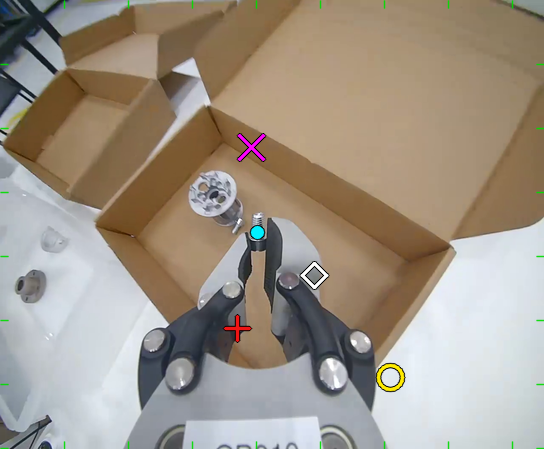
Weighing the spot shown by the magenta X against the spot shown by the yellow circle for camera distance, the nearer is the spot shown by the yellow circle.
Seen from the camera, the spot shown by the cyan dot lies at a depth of 4.6 inches.
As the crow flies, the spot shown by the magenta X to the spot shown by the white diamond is 8.5 inches.
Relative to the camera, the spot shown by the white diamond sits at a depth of 3.7 inches.
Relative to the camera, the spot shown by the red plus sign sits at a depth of 3.5 inches.
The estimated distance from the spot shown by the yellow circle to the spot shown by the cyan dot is 8.2 inches.
